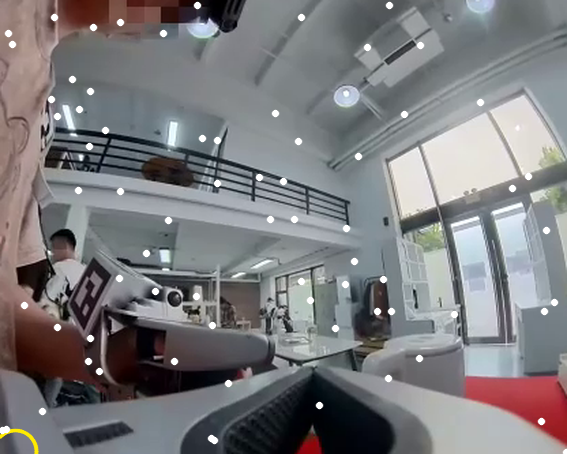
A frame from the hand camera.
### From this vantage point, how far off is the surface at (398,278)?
The surface at (398,278) has a depth from the camera of 2.13 m.

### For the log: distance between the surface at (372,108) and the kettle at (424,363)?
The segment joining the surface at (372,108) and the kettle at (424,363) has a length of 4.34 m.

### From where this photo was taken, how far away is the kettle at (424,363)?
The distance from the camera to the kettle at (424,363) comes out to 0.20 m.

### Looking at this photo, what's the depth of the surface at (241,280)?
From the lens, the surface at (241,280) is about 5.63 m away.

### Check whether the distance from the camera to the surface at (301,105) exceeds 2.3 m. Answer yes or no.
Yes.

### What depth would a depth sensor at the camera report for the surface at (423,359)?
The range from the camera to the surface at (423,359) is 0.21 m.

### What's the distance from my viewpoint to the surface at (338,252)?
The estimated depth of the surface at (338,252) from the camera is 4.29 m.

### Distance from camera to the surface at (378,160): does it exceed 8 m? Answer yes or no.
No.

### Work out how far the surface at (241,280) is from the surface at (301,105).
The vector from the surface at (241,280) to the surface at (301,105) has a length of 4.58 m.

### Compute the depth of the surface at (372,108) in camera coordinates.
In camera coordinates, the surface at (372,108) has a depth of 3.47 m.

